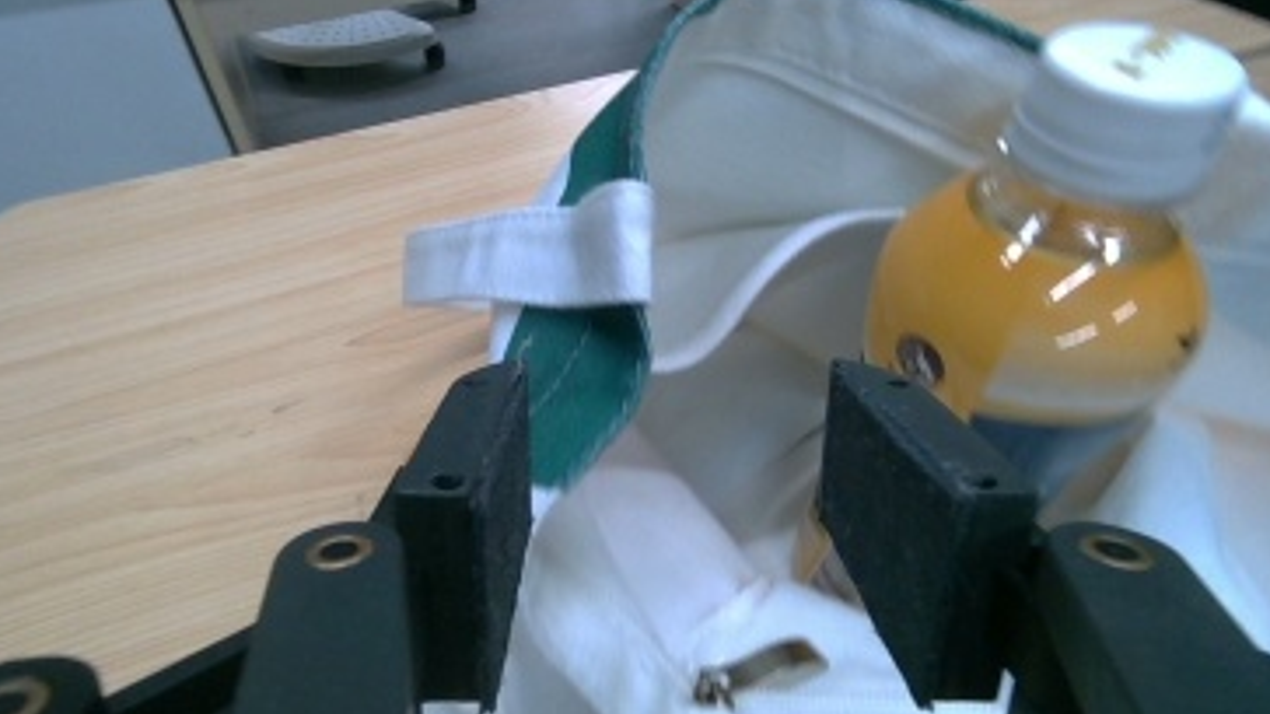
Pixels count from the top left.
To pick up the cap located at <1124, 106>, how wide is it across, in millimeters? ~29 millimeters
